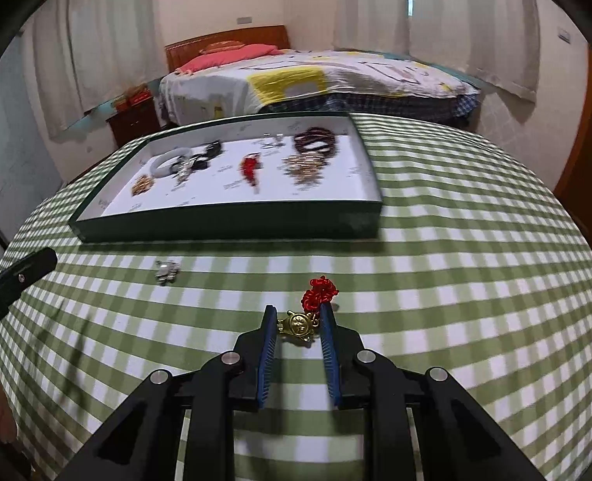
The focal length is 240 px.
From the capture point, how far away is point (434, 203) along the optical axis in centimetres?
19.9

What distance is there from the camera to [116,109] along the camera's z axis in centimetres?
145.7

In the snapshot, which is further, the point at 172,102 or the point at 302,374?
the point at 172,102

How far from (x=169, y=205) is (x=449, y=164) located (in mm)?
343

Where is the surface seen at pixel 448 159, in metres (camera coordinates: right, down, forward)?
(0.208, -0.115, 0.267)

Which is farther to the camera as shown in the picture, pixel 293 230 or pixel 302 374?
pixel 293 230

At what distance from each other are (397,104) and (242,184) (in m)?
0.785

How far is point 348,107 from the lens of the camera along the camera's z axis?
0.614m

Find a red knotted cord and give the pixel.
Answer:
(318, 294)

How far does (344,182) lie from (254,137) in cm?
17.2

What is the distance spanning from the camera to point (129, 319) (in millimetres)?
138

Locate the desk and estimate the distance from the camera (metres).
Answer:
(470, 303), 0.127 metres

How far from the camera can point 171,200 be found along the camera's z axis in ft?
0.767

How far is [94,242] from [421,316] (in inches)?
12.73

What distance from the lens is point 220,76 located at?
56.0 centimetres

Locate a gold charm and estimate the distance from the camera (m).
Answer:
[297,325], 0.122 m

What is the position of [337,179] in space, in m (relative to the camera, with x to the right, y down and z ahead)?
(0.041, -0.061, 0.230)

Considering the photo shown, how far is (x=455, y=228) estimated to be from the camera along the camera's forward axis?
0.176 meters

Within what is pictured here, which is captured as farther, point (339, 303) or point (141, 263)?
point (141, 263)

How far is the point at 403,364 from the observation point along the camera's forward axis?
10.9 centimetres
